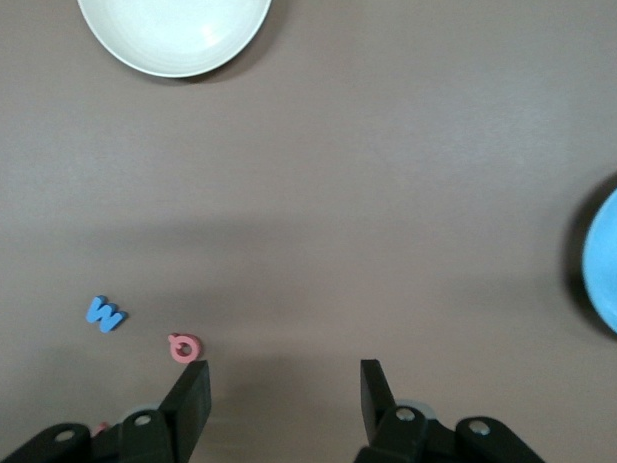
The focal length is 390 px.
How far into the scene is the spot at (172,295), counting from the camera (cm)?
43.7

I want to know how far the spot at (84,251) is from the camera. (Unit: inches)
17.3

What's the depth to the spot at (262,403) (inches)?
17.5

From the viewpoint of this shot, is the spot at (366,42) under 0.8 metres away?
Yes

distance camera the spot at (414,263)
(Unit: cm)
41.1

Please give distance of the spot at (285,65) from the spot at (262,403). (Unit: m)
0.374

